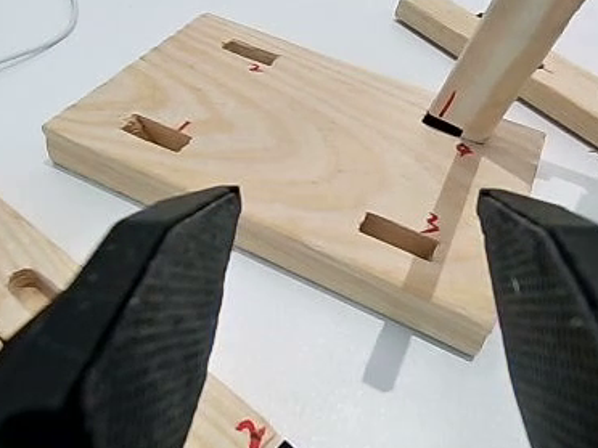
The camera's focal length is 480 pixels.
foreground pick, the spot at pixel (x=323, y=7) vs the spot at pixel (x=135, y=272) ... The spot at pixel (x=135, y=272).
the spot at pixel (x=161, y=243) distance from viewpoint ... 2.9 inches.
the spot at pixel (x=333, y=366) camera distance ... 7.9 inches.
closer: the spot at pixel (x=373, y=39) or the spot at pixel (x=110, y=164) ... The spot at pixel (x=110, y=164).
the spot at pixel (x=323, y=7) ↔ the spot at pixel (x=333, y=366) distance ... 11.0 inches.
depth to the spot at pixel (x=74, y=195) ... 9.7 inches.
